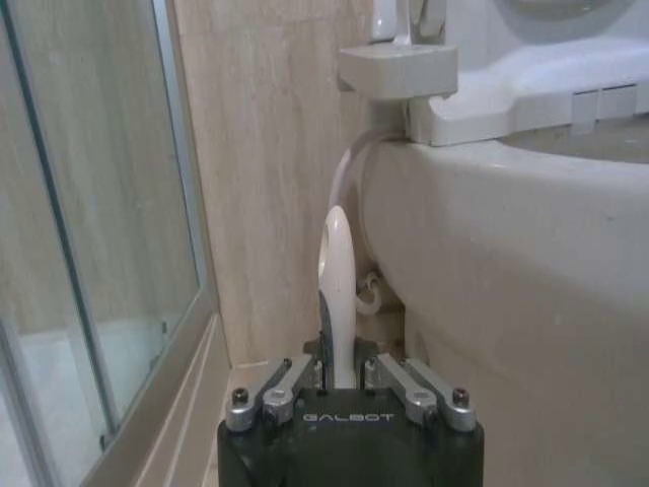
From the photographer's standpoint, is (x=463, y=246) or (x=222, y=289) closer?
(x=463, y=246)

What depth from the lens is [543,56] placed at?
0.374 meters

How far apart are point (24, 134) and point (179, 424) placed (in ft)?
1.189

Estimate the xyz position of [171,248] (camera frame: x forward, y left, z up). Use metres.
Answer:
(0.569, 0.266, 0.002)

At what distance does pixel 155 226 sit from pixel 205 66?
0.222 m

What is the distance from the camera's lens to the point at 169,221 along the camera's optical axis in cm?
56.3

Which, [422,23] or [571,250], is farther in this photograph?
[422,23]

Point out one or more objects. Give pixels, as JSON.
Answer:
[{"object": "toilet brush", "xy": [336, 294]}]

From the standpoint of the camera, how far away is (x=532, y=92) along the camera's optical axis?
0.356m

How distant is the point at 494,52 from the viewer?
1.208 ft

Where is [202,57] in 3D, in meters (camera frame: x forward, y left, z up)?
(0.541, 0.203, 0.241)

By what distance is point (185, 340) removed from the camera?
575mm

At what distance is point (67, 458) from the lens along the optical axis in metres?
0.359

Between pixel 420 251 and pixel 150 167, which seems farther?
pixel 150 167

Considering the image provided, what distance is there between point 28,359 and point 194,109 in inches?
13.87

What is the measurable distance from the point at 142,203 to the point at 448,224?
1.625ft

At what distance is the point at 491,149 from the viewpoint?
0.305 metres

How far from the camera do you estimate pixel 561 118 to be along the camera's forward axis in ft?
1.200
